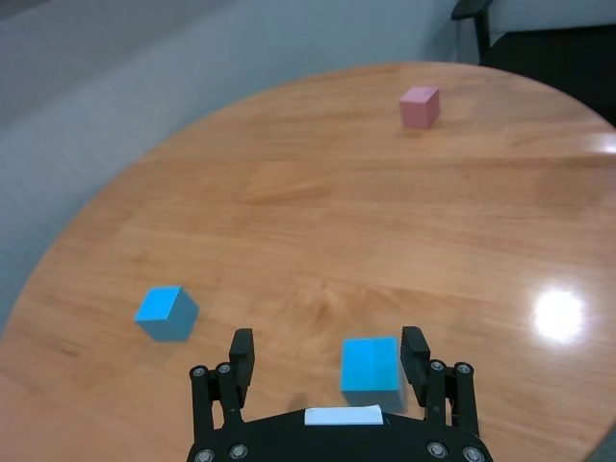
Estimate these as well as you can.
> Is the surface at x=443, y=166 at a shallower depth than the surface at x=462, y=22?
yes
> 8 inches: is the surface at x=429, y=113 farther than that from the camera?
yes
> Guess how far the surface at x=156, y=87 is from the lens. Use inches. Leave out the unit.
22.0
> Quick one: the surface at x=454, y=258 nearer the lens than the surface at x=120, y=103?
yes
> What's the distance from my viewpoint to the surface at x=316, y=414 in inches? Leave out the unit.
4.2
